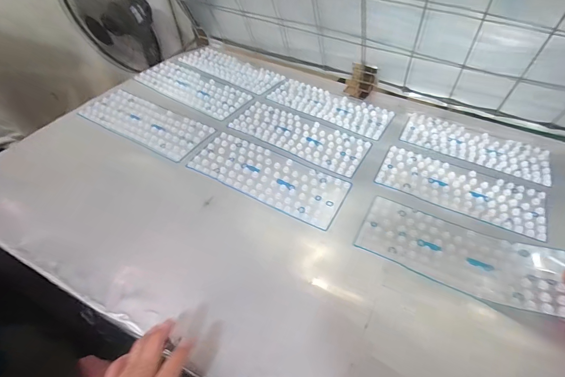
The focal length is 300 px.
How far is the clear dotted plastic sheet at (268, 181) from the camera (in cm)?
53.3
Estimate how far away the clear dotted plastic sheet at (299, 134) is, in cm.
60.4
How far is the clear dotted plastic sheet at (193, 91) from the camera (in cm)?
68.9
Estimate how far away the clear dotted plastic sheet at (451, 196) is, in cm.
52.9
